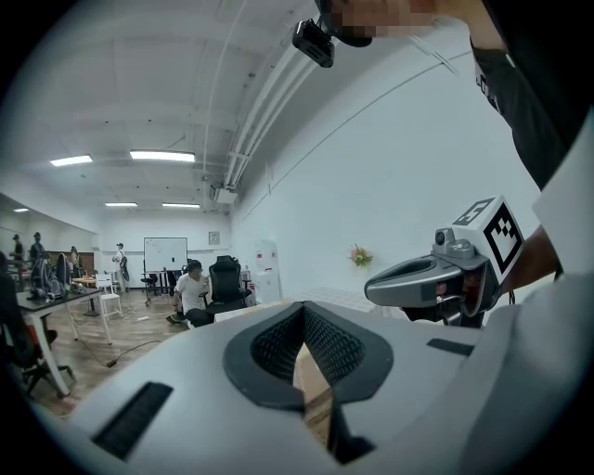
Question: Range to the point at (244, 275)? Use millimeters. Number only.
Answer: 3475

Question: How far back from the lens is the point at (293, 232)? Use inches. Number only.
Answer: 66.4

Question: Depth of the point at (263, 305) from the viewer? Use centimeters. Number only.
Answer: 89.8

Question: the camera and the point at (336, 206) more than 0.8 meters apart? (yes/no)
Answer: Yes

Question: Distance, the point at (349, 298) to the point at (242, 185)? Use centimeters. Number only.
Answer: 403.7

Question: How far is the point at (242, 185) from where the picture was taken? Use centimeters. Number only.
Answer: 381.5

